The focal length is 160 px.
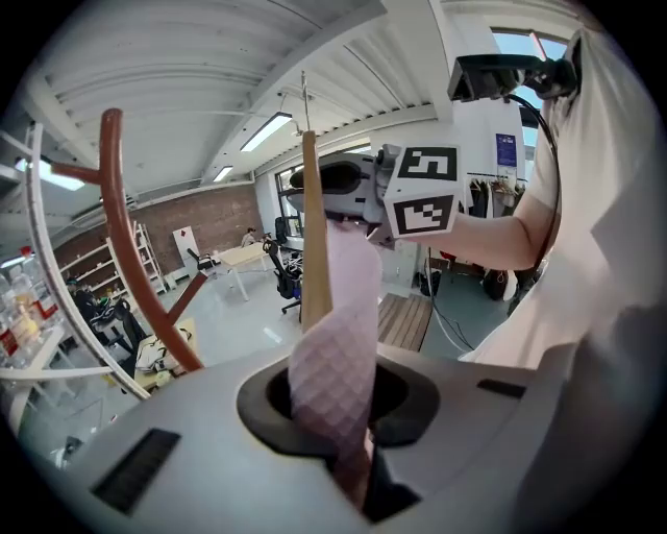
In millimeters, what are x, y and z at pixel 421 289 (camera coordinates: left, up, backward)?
(-1536, -410, -2426)

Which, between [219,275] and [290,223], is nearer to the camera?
[219,275]

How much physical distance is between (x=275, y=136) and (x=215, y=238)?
3.631m

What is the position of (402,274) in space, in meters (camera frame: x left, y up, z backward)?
(-1.284, -0.171, -2.648)

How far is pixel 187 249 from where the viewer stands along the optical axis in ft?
11.007

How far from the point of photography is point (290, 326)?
6.877 ft

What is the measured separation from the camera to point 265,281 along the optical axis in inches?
133.12

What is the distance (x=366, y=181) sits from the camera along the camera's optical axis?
16.6cm

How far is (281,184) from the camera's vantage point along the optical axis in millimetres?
4522

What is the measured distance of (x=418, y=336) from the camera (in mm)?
1505

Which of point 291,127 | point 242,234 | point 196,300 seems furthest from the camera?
point 242,234

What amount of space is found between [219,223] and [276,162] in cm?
264.3

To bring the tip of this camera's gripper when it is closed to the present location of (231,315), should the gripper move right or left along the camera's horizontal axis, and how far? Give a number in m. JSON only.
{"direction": "left", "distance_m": 1.717}

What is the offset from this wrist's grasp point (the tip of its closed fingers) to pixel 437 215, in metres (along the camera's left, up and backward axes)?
(-0.087, 0.098, -0.011)

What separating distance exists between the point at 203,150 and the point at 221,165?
3.993ft

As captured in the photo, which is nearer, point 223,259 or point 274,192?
point 223,259

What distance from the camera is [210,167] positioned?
269.9cm

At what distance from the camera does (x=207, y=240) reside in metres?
4.189

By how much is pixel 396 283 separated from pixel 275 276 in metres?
2.573

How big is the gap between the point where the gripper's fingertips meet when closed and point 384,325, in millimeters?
1877

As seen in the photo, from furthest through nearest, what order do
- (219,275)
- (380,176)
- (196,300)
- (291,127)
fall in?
1. (219,275)
2. (196,300)
3. (291,127)
4. (380,176)

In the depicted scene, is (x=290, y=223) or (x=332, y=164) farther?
(x=290, y=223)

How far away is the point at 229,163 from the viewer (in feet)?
10.574

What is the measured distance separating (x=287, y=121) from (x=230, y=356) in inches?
118.35

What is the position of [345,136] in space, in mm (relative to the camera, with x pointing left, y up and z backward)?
(-287, 2490, -2523)

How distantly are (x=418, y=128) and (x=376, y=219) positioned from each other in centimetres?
294.9

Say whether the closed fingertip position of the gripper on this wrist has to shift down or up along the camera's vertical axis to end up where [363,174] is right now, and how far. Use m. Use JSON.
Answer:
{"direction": "up", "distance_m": 0.160}
